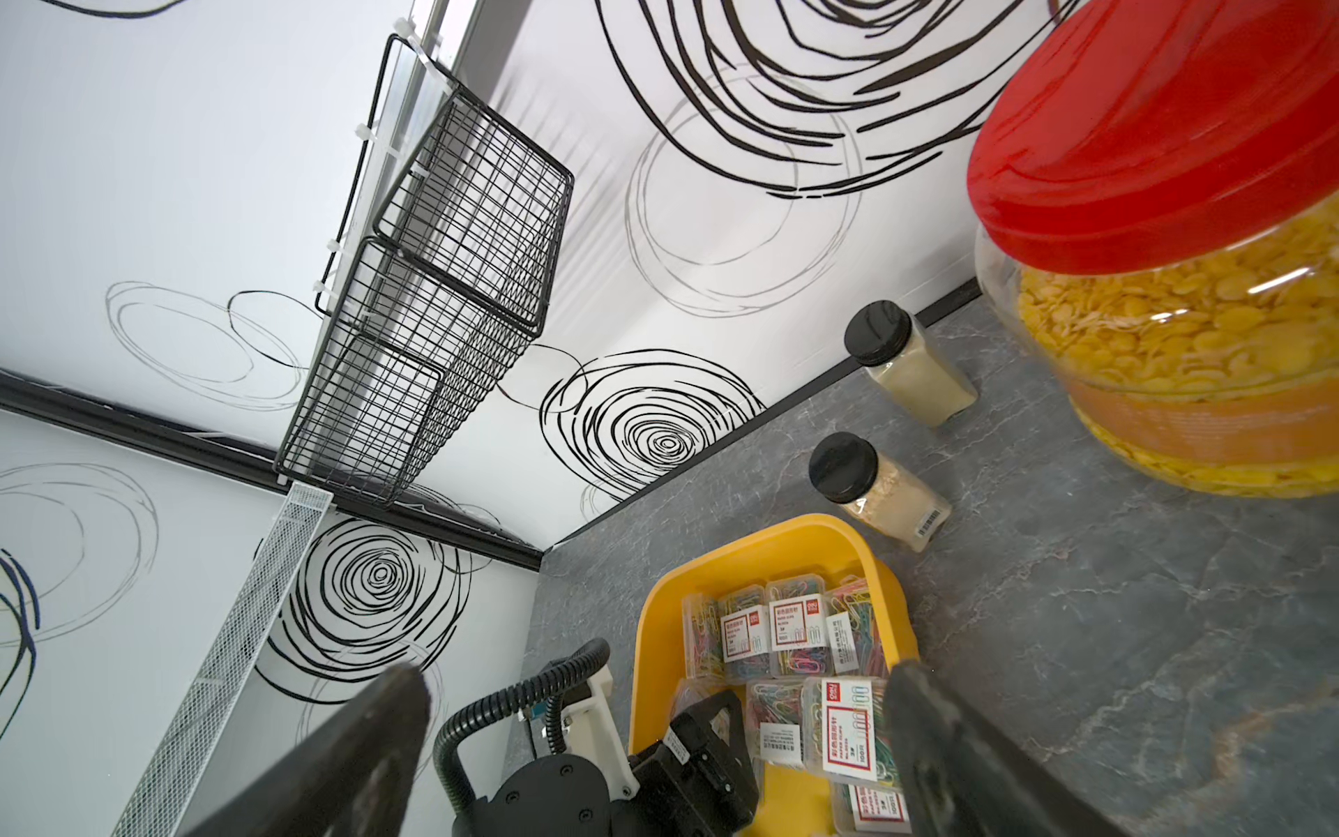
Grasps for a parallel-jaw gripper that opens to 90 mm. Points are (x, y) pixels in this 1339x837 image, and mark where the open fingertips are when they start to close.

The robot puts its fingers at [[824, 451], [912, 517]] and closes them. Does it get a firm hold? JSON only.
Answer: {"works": true}

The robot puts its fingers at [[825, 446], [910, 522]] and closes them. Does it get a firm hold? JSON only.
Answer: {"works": true}

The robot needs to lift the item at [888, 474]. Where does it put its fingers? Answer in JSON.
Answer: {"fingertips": [[835, 522], [890, 438]]}

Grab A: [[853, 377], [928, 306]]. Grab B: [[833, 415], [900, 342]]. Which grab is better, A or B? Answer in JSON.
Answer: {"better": "A", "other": "finger_hits_object"}

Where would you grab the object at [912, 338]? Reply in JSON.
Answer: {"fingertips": [[859, 386], [935, 312]]}

